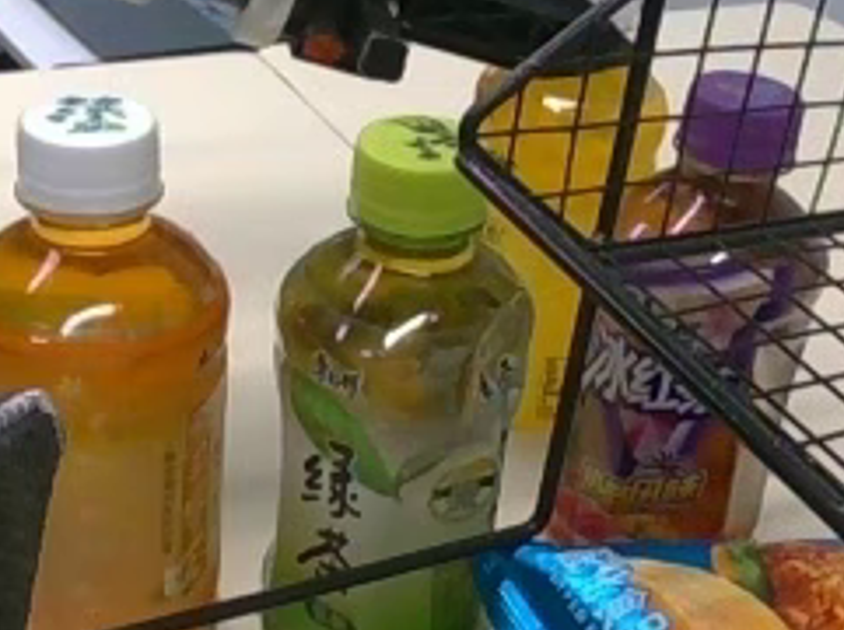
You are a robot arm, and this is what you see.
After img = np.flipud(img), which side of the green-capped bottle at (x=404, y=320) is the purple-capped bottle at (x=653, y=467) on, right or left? right
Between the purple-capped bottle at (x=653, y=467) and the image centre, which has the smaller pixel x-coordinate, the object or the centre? the centre
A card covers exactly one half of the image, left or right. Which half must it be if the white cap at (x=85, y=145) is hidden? left
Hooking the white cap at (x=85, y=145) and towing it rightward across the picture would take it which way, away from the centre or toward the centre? toward the centre
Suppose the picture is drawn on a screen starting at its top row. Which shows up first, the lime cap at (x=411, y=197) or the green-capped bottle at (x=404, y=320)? the lime cap
